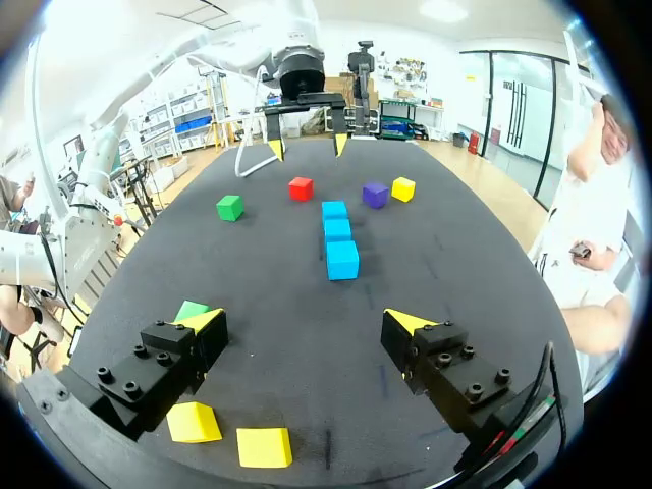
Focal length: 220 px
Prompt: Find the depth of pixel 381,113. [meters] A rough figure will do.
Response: 3.5

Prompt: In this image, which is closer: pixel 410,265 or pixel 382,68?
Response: pixel 410,265

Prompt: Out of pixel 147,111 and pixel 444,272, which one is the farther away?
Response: pixel 147,111

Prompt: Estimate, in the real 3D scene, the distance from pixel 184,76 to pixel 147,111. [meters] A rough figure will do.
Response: 1.2

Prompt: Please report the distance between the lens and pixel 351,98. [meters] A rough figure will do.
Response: 3.2

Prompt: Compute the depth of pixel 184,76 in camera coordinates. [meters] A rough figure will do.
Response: 2.9

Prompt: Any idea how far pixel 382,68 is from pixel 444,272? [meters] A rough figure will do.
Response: 4.7

